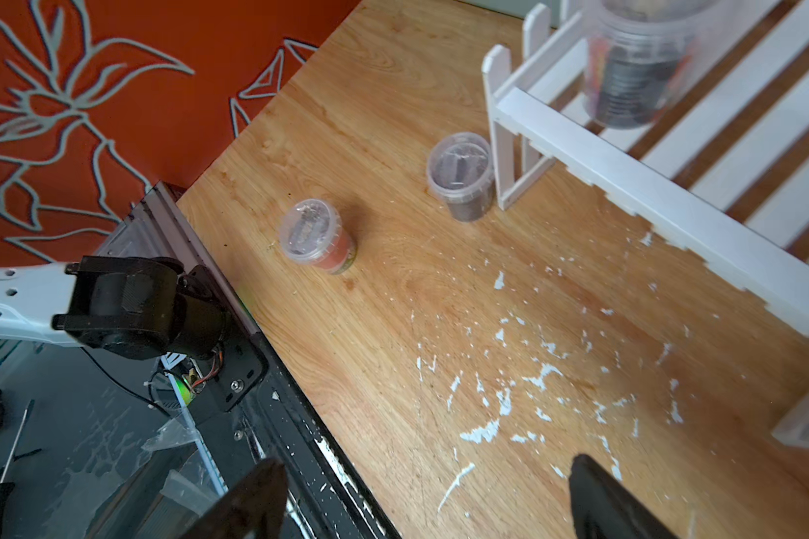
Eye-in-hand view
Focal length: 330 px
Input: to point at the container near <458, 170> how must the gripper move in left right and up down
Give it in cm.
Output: right: 3.1cm and up: 3.8cm
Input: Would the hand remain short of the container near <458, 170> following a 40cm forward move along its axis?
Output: no
